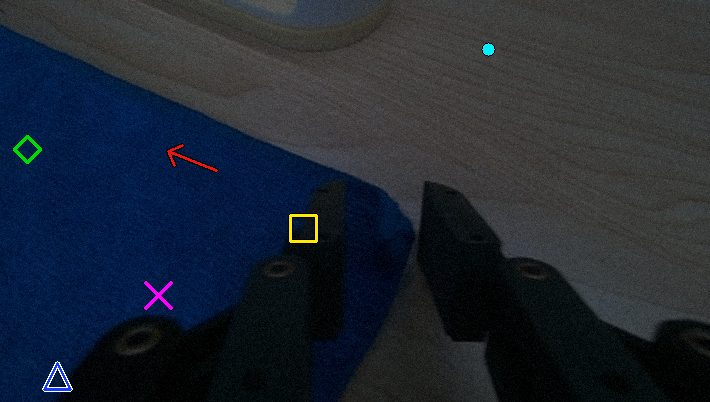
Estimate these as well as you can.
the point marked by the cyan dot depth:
15 cm
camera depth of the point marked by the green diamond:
13 cm
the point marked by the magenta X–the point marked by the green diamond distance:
8 cm
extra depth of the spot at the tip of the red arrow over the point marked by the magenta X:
2 cm
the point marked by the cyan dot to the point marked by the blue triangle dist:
18 cm
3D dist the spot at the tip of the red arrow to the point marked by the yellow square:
8 cm
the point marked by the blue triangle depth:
9 cm
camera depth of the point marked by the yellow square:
8 cm
